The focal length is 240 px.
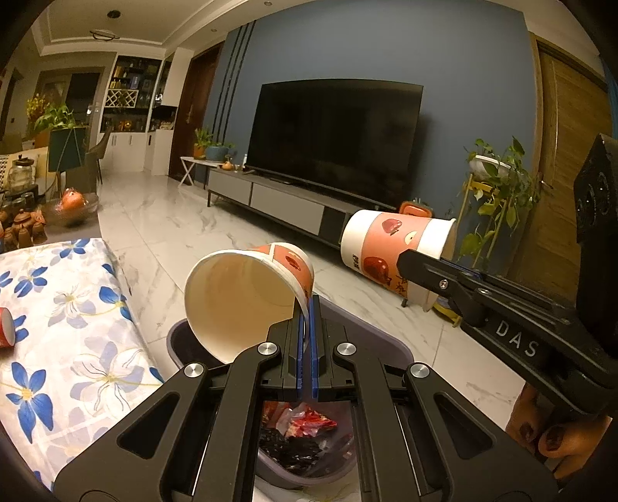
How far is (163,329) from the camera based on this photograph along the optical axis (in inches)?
26.68

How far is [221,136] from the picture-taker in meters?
2.492

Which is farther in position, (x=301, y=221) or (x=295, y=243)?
(x=295, y=243)

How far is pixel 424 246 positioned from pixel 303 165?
1.651 metres

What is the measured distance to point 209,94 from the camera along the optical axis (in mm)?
2560

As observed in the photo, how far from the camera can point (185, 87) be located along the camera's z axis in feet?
9.926

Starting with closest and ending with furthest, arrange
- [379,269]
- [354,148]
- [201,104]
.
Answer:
[379,269] < [354,148] < [201,104]

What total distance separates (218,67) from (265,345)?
11.838 ft

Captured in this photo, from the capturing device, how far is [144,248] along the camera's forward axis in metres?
1.141

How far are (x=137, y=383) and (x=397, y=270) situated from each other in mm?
268

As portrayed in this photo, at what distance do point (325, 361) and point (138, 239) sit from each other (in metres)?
1.588

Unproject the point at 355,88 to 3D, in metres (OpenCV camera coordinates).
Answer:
(0.320, -1.057, 1.301)

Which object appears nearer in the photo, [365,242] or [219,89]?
[365,242]

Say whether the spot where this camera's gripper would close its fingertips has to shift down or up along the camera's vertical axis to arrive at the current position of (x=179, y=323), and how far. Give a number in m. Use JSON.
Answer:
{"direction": "down", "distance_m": 0.052}

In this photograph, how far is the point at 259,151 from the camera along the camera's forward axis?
1918 mm

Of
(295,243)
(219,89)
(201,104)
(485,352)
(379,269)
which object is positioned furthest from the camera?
(201,104)

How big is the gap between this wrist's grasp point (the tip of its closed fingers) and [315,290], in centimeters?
105.1

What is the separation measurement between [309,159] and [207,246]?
931 millimetres

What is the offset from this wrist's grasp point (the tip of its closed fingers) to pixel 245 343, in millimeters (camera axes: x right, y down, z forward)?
(-39, 27, 7)

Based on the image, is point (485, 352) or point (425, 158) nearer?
point (485, 352)

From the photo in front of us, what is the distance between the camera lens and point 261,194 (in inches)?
64.56

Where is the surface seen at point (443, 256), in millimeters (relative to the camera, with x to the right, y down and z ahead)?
(87, 7, 133)

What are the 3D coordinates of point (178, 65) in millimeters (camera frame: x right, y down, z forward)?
(-2268, -3176, 2748)

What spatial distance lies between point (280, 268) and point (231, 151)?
8.571 feet

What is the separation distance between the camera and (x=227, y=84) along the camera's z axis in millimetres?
2311

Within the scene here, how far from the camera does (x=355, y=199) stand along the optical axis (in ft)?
5.067

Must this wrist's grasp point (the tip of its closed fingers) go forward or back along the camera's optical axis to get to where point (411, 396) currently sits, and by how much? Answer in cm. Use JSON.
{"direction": "back", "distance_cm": 7.1}
